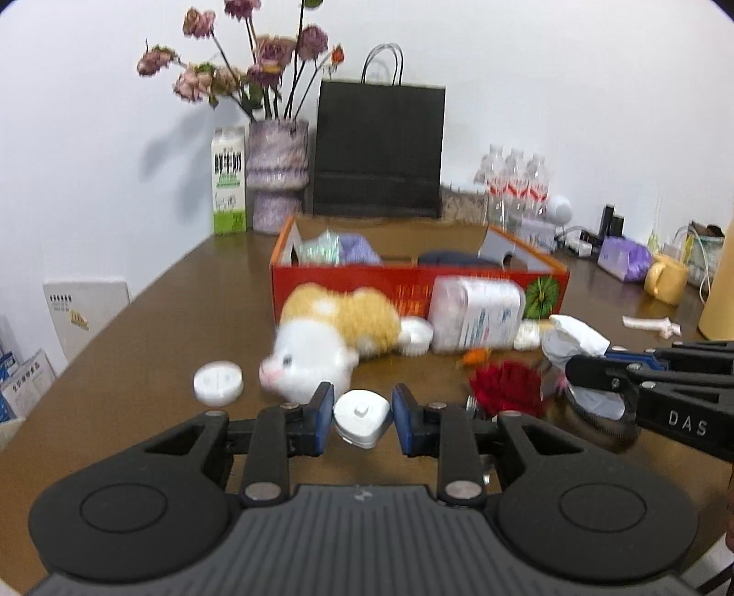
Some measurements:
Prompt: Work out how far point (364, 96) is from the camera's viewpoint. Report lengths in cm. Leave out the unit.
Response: 59.3

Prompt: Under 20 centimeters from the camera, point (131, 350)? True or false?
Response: false

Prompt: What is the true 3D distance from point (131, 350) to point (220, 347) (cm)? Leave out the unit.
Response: 10.1

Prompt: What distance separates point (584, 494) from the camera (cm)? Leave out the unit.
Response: 5.0

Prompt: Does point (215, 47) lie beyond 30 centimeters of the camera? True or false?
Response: true

